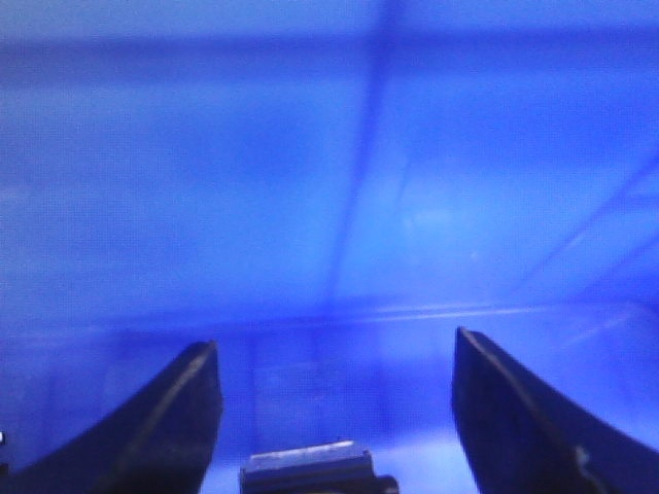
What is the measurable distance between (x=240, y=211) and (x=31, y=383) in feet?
0.347

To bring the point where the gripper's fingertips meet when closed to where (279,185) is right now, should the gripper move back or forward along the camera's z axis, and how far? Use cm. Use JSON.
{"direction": "back", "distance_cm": 1.7}

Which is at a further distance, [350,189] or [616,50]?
[350,189]

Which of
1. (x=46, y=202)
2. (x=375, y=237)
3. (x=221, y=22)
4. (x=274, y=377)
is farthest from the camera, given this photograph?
(x=274, y=377)

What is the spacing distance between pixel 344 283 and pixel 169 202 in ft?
0.206

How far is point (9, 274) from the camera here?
0.399 ft

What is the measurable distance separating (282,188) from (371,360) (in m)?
0.093

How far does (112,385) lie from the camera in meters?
0.163

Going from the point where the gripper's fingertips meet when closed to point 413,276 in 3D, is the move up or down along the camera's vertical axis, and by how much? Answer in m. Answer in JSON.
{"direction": "up", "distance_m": 0.020}

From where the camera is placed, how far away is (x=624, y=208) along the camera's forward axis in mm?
124

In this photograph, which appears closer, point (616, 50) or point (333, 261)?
point (616, 50)

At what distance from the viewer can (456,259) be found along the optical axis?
0.141 m

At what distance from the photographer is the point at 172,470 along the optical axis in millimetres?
87

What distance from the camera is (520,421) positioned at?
0.082 m

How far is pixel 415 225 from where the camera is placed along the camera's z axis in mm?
121

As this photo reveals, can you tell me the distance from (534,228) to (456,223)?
0.073 feet

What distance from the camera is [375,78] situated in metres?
0.078

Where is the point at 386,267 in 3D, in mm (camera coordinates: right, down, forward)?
(15, 9, 141)

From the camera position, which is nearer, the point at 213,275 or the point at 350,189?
the point at 350,189

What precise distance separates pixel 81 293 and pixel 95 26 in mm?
91

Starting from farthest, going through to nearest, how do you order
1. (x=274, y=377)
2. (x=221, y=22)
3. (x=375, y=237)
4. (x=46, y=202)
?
1. (x=274, y=377)
2. (x=375, y=237)
3. (x=46, y=202)
4. (x=221, y=22)

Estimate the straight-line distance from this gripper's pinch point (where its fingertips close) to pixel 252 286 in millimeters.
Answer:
39

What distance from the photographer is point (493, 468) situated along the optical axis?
0.094 metres

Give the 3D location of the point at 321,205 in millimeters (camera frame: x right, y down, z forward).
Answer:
(-3, -7, 108)

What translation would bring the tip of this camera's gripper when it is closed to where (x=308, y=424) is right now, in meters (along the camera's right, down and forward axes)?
(-0.009, 0.029, 0.046)

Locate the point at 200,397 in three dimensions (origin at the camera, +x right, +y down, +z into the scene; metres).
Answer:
(-0.026, 0.032, 0.100)

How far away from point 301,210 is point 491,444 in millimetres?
59
